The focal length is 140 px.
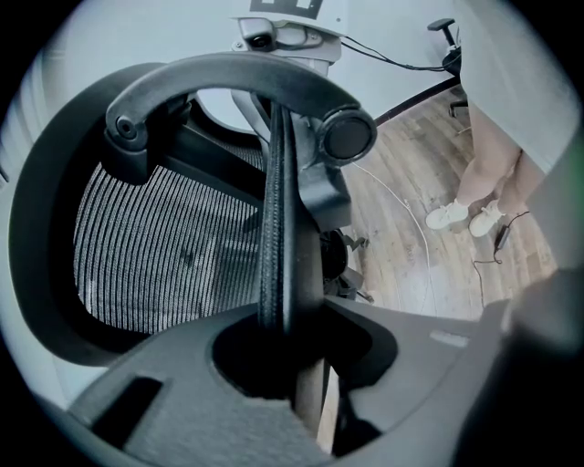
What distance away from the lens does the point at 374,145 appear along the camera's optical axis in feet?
3.288

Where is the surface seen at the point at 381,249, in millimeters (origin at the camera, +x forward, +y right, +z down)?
(863, 609, 124)

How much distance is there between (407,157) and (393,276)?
0.882 m

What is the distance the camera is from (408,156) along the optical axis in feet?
2.576

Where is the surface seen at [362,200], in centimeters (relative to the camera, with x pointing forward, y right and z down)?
(103.4, 55.2, -25.6)

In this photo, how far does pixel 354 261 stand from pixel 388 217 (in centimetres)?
40.8

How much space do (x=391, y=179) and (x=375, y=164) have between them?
0.684 feet

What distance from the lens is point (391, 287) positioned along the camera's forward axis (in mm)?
761

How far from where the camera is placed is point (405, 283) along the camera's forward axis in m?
0.701

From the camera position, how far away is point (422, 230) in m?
0.681

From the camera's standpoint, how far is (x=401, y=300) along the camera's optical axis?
69.3cm

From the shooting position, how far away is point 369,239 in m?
0.943

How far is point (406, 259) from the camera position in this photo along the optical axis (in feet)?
2.390

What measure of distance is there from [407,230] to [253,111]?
3.328ft

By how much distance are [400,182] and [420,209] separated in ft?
0.803

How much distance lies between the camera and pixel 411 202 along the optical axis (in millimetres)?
752

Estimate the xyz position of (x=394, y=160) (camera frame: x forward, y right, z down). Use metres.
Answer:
(0.864, 0.780, -0.552)
